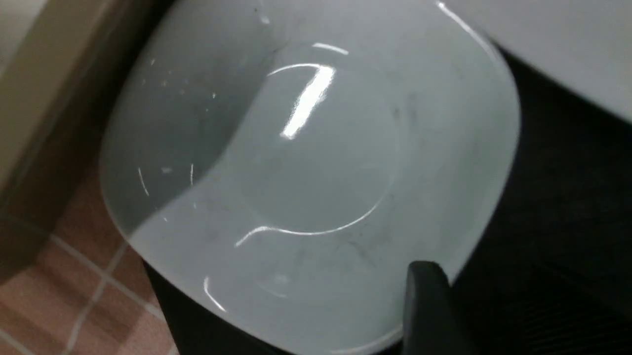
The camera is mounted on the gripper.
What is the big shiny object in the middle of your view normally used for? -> Serving or holding food
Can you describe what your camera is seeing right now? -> A glossy pale grey plate with rounded corners lies over a dark surface, with a brownish lined surface at the lower left and a dark finger-like shape at the bottom edge.
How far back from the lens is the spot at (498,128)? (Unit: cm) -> approximately 13.8 cm
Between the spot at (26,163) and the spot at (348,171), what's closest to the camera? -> the spot at (26,163)
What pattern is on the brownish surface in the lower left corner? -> Pale crossing lines
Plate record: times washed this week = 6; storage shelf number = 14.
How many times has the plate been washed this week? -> The plate has been washed 6 times this week.
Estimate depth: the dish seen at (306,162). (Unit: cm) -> approximately 16.4 cm
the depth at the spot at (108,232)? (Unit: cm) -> approximately 18.0 cm
